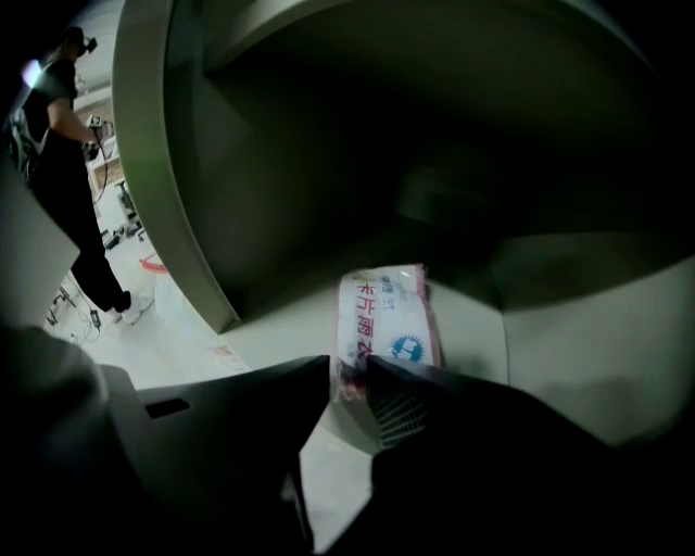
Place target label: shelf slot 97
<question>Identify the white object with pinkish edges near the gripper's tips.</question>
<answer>It is a flat plastic packet with printing on it.</answer>
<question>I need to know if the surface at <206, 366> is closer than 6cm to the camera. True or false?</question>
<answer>false</answer>
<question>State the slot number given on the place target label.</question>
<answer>The place target label gives slot number 97.</answer>
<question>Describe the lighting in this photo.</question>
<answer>The lighting is dim and uneven, with deep shadows across much of the view and a brighter area at the left.</answer>
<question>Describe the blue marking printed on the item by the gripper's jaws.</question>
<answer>It is a round blue emblem with a jagged, sunburst-like edge.</answer>
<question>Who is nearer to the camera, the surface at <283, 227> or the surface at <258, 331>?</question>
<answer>The surface at <258, 331> is in front.</answer>
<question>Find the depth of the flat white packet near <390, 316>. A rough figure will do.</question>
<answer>Close to 13cm.</answer>
